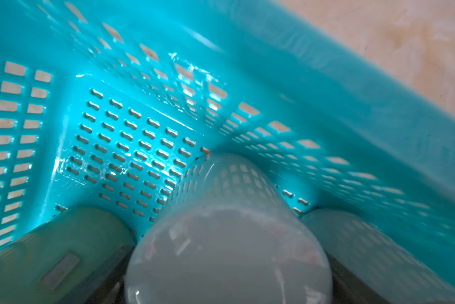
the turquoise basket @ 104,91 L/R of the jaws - Left.
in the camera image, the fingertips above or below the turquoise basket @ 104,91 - Below.
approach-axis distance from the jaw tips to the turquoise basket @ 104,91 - 80 mm.
